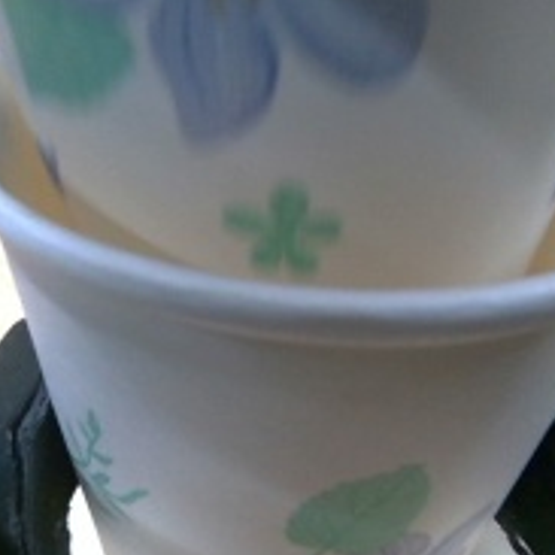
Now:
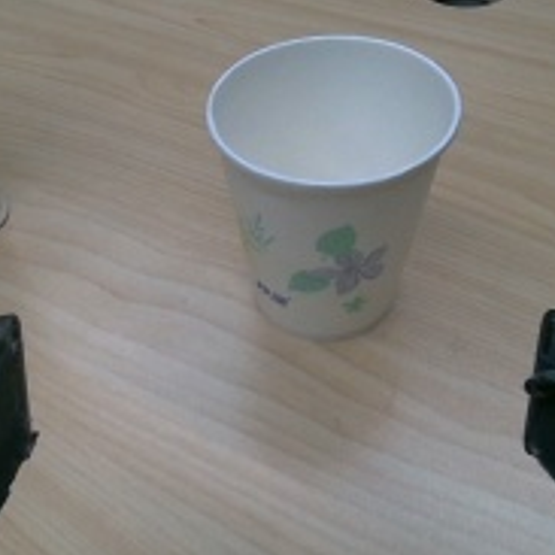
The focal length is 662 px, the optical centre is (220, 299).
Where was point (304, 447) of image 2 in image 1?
out of view
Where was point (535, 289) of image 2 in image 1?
out of view
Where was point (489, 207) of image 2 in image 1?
out of view
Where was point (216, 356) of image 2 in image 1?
out of view
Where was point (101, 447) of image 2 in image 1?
out of view
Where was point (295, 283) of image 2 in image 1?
moved
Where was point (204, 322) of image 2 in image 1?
out of view
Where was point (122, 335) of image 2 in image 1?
out of view
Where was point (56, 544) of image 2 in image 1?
out of view
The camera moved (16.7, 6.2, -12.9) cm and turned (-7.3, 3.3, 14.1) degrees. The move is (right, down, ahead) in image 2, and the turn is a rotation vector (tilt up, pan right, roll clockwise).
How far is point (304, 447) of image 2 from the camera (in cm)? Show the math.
Match in image 1: out of view, so can't triangulate
Depth ≈ 20.7 cm
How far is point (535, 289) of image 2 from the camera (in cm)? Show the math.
Match in image 1: out of view, so can't triangulate
Depth ≈ 23.8 cm
